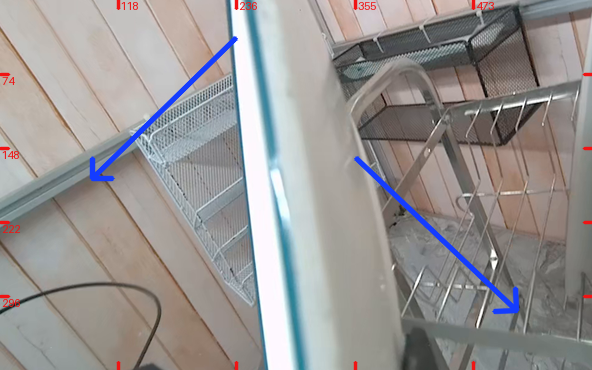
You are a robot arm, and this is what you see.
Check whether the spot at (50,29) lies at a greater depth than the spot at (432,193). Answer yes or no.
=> no
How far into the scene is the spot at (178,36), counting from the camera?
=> The camera is separated from the spot at (178,36) by 747 millimeters.
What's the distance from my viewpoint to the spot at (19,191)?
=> The distance from the camera to the spot at (19,191) is 648 millimeters.
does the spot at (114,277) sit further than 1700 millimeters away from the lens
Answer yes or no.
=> no
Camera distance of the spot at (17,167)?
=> The distance from the camera to the spot at (17,167) is 681 millimeters.
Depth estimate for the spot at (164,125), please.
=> Seen from the camera, the spot at (164,125) lies at a depth of 674 millimeters.
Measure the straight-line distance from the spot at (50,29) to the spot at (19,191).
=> The segment joining the spot at (50,29) and the spot at (19,191) has a length of 223 millimeters.
